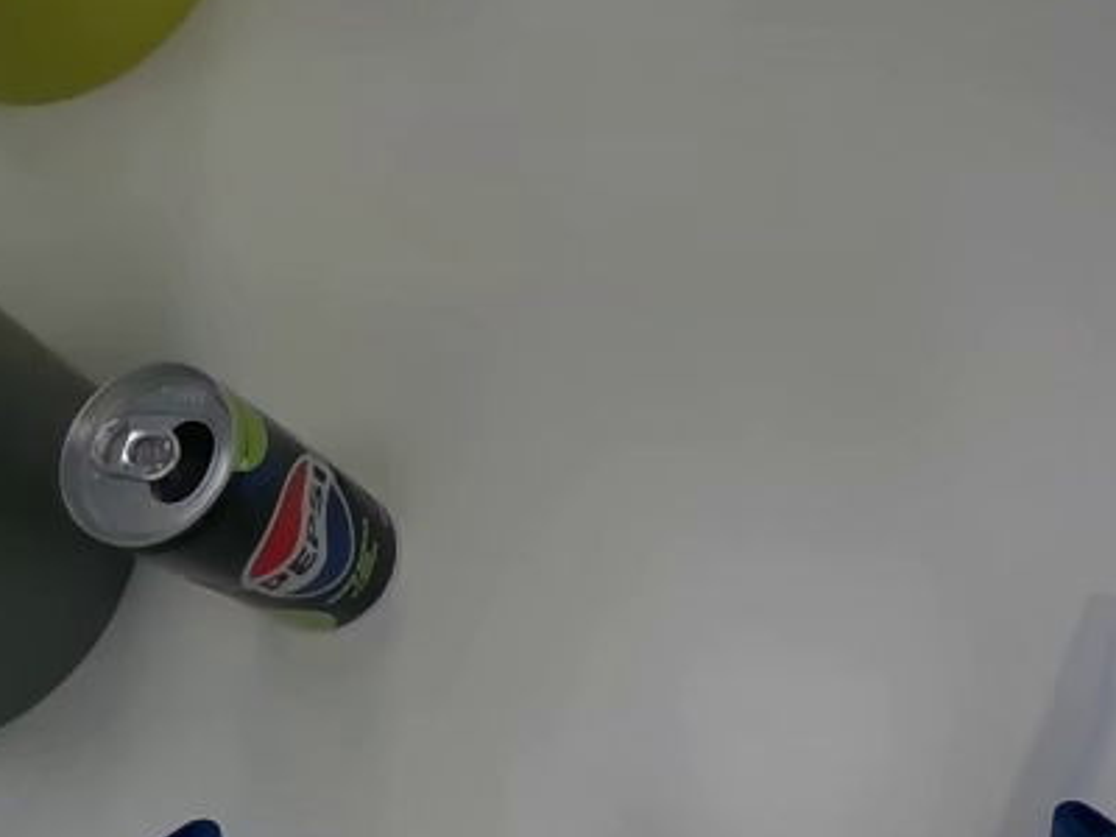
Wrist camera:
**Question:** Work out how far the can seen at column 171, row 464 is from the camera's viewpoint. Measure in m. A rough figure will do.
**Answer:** 0.29 metres.

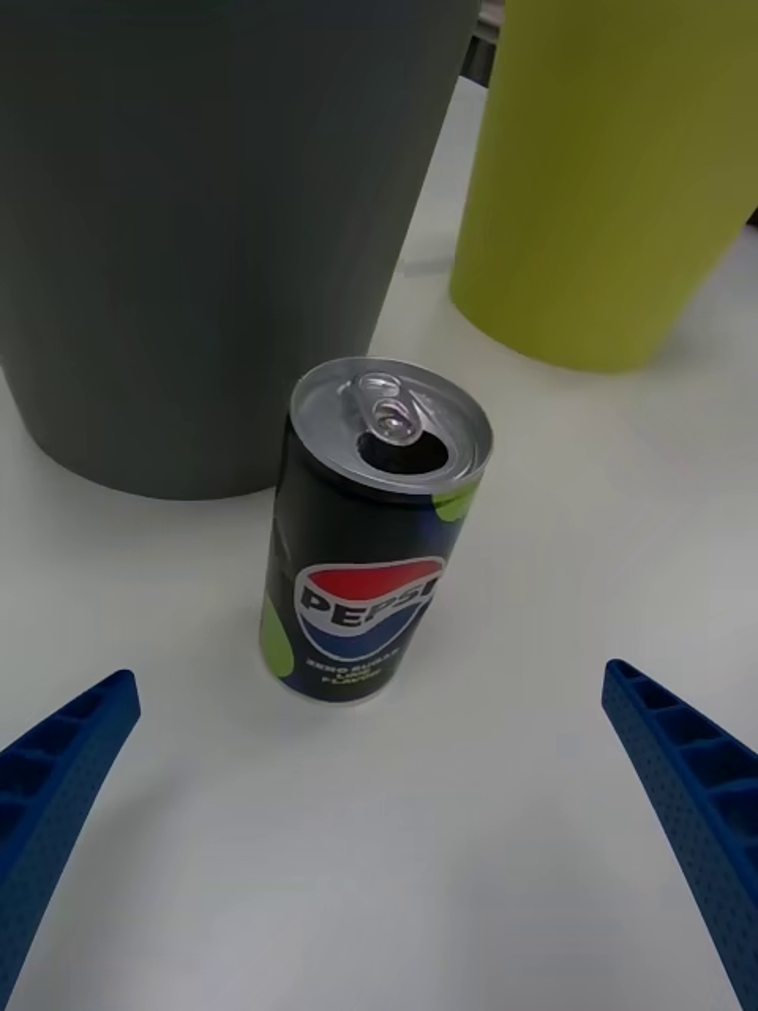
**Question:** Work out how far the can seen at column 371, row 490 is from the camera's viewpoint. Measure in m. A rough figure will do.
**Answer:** 0.14 metres.

